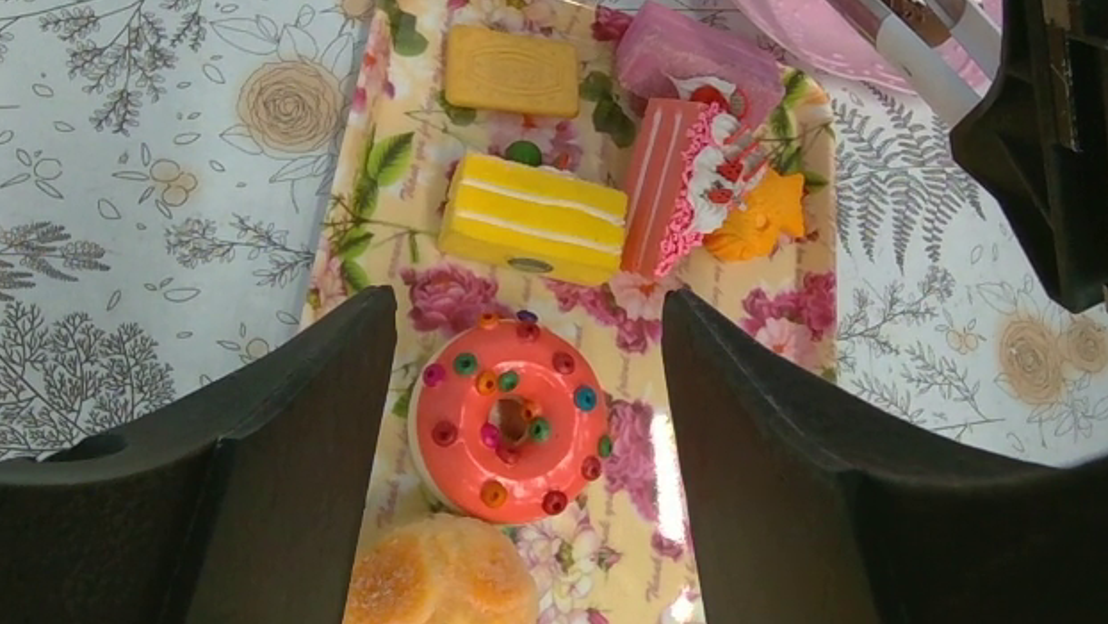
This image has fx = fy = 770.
the yellow cake at [533, 218], width
Give it in cm. Leave out the unit.
=> 3.9
What's the spatial distance between the yellow cake at [533, 218] and the red doughnut at [508, 419] (cm)? Leave out the unit.
=> 7.0
Please identify which of the orange fish at [759, 218] and the yellow cake at [533, 218] is nearest the camera.
=> yellow cake
Whats the length of the biscuit at [512, 70]
Give it in cm. Leave out the unit.
=> 5.7
Which of the two, the orange bun at [439, 578] or the biscuit at [512, 70], is further from the camera?
=> biscuit
